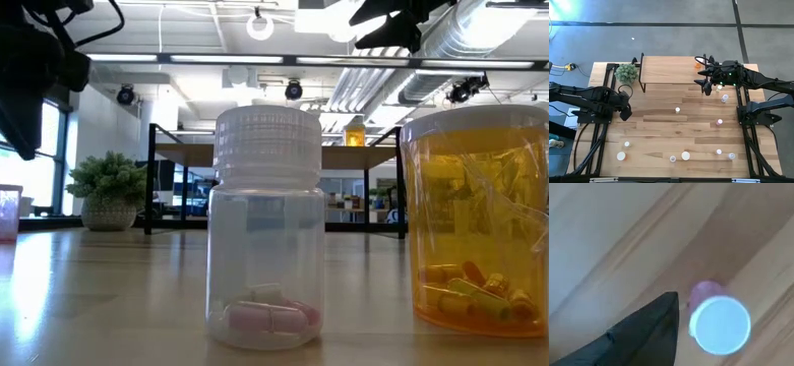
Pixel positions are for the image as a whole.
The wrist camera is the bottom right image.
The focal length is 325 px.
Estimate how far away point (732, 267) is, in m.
0.216
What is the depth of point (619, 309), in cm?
20.8
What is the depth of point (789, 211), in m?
0.218
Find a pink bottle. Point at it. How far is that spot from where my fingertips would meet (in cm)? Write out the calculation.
Where the fingertips would meet: pixel (751, 309), depth ≈ 11.0 cm
Pink bottle: pixel (719, 323), depth ≈ 16.3 cm
Ahead = object depth − fingertip depth = 16.3 − 11.0 = 5.3 cm
Right of the fingertips ≈ -1.1 cm
Down from the fingertips ≈ 1.7 cm
Straight-line distance = √(ahead² + right² + down²) = √(5.3² + (-1.1)² + 1.7²) = 5.7 cm
